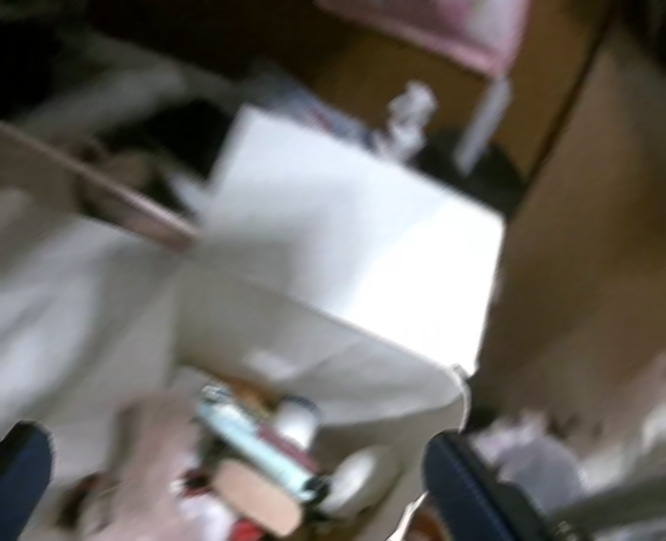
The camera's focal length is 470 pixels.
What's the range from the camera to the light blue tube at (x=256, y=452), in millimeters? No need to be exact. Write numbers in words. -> two hundred eighteen millimetres
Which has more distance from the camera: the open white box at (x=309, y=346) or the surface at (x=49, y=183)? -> the surface at (x=49, y=183)
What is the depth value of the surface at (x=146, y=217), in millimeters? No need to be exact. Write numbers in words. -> two hundred eighty-five millimetres
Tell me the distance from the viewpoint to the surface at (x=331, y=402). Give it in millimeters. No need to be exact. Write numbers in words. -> two hundred seventy millimetres
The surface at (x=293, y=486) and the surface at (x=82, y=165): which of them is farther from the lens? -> the surface at (x=82, y=165)
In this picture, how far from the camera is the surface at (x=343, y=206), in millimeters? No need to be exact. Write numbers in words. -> one hundred ninety-eight millimetres
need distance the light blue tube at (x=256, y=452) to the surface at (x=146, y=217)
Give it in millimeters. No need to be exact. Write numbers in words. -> one hundred sixty-six millimetres
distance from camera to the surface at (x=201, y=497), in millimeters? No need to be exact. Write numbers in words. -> one hundred ninety-eight millimetres
